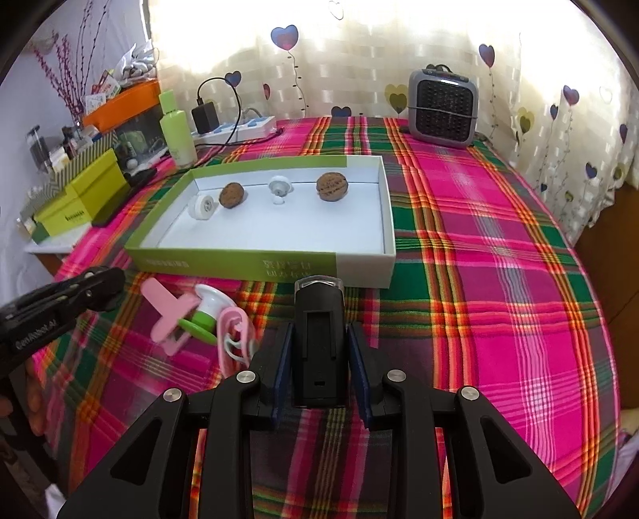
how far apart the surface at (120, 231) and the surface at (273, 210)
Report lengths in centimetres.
24.6 centimetres.
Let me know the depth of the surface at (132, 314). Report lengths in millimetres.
178 millimetres.
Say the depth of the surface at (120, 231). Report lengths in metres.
0.274 metres.
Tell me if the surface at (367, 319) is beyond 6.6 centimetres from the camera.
Yes.
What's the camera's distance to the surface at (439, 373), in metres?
0.127 metres.
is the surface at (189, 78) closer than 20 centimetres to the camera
No.
